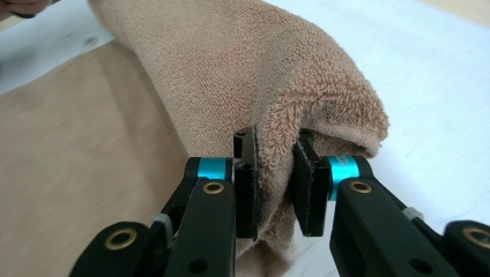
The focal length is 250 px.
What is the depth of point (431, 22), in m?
0.256
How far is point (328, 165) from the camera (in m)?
0.078
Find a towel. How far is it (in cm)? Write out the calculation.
Location: (245, 66)
Endpoints: (179, 135), (314, 25)
Size in pixels = sqrt((314 - 179)^2 + (135 - 25)^2) = 174 px
True size: about 11.1 cm
Distance = focal length * true size / size in pixels = 250 * 11.1 / 174 = 15.9 cm
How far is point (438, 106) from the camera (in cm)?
20.6
